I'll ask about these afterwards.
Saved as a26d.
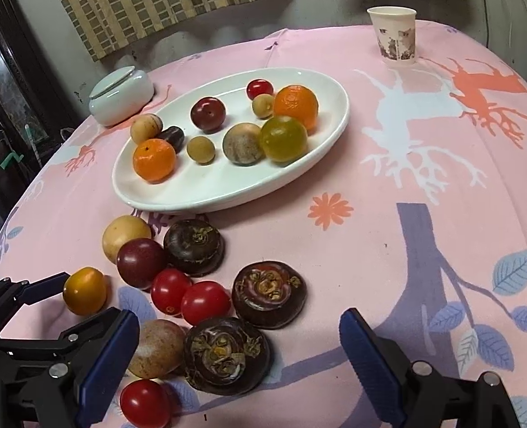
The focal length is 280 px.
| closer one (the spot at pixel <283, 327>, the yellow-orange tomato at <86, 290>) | spot at pixel <283, 327> |
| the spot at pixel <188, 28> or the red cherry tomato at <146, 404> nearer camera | red cherry tomato at <146, 404> |
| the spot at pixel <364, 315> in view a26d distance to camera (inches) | 5.6 |
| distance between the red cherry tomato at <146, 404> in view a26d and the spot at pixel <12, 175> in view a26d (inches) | 76.9 |
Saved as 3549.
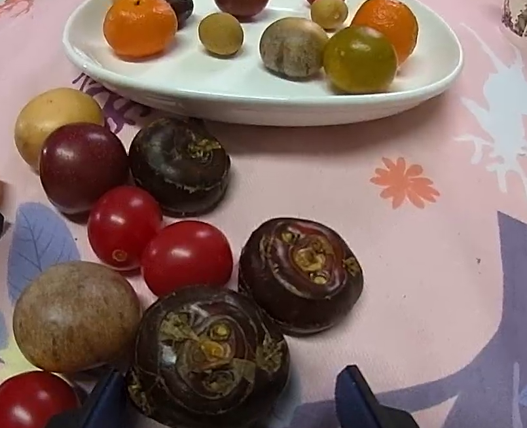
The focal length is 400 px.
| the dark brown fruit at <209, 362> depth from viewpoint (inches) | 4.0 |
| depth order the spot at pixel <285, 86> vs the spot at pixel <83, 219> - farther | spot at pixel <285, 86> |
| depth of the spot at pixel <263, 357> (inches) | 4.2 |
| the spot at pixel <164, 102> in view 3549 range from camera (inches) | 6.8 |
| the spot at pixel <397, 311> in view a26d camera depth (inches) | 5.5 |
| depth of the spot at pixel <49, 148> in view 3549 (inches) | 5.7 |
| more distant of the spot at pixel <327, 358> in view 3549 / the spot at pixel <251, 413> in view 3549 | spot at pixel <327, 358> in view 3549 |
